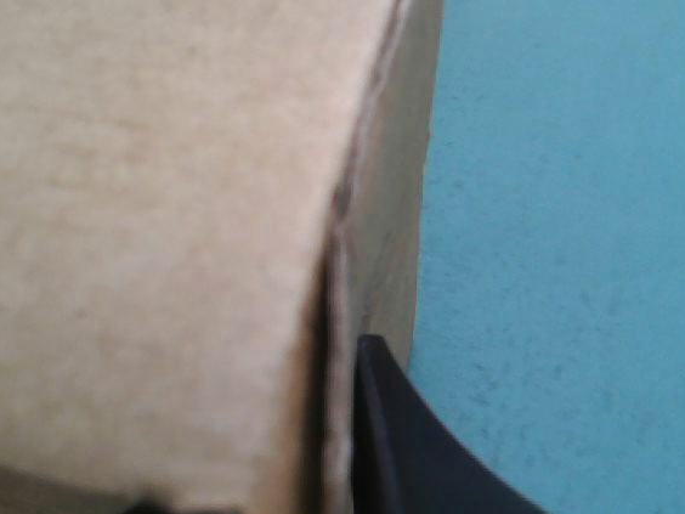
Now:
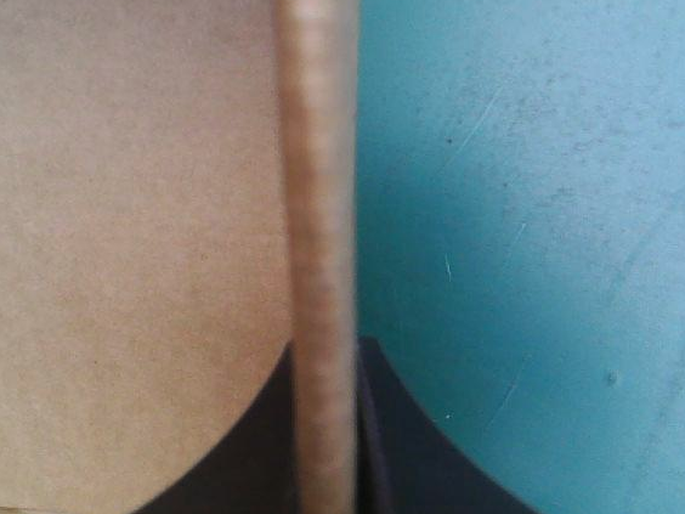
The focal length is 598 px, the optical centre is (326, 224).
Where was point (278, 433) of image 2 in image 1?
on the gripper
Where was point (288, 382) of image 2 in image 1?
on the gripper
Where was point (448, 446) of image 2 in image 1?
on the gripper
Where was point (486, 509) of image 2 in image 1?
on the gripper
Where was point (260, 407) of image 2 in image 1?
on the gripper
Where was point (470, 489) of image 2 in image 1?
on the gripper
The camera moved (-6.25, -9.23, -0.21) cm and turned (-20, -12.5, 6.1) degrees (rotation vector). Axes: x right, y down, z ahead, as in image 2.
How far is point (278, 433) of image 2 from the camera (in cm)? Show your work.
Same point in image 1: it moves with the camera, so can't triangulate
Depth by eye: about 8.3 cm
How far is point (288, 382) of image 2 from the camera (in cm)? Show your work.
Same point in image 1: it moves with the camera, so can't triangulate
Depth by eye: about 9.8 cm
